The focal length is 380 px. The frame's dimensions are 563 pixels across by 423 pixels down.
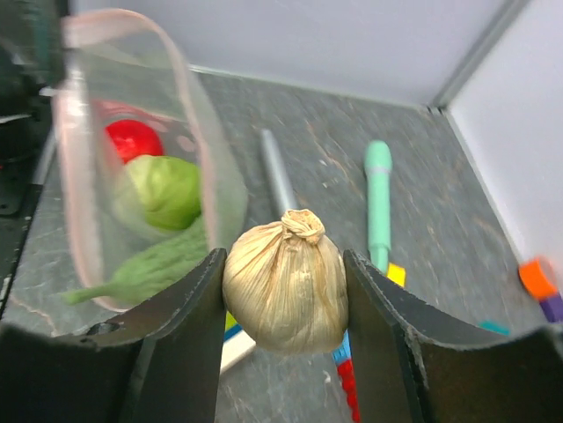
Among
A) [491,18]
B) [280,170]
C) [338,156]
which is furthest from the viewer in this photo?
[491,18]

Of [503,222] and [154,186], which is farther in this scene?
[503,222]

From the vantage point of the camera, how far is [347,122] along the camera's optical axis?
27.56 inches

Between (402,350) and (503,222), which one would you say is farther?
(503,222)

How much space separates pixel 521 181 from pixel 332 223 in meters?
0.370

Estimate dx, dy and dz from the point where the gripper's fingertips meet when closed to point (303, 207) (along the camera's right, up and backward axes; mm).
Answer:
(29, 23, -403)

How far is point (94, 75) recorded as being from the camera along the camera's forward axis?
8.82 inches

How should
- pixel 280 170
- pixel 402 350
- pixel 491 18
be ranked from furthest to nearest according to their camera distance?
pixel 491 18 > pixel 280 170 > pixel 402 350

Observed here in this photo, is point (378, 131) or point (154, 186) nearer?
point (154, 186)

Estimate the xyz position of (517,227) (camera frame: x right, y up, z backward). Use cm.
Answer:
(41.3, -2.9, -65.0)

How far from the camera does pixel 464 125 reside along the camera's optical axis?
799mm

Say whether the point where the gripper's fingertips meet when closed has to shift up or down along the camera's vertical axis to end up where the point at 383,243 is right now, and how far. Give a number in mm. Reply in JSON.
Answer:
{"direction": "down", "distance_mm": 27}

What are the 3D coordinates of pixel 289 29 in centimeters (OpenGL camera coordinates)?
(1.6, 33.6, -70.1)

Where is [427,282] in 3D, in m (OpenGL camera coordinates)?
(0.208, -0.101, -0.536)

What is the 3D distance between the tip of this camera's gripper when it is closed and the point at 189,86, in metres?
0.128

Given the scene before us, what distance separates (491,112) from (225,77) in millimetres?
517

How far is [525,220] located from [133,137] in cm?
63.2

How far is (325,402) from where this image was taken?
1.331ft

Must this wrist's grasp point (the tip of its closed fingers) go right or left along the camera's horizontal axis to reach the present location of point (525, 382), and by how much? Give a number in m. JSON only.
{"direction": "right", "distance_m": 0.023}

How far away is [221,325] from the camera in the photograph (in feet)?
0.401

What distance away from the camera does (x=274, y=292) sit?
0.121 metres

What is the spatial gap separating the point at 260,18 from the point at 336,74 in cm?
19.7

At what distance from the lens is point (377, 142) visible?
0.626 m

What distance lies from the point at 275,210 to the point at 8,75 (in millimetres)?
331

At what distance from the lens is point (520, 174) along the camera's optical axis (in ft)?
2.162

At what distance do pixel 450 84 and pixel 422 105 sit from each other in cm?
7.2

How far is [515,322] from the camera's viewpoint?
0.538 m
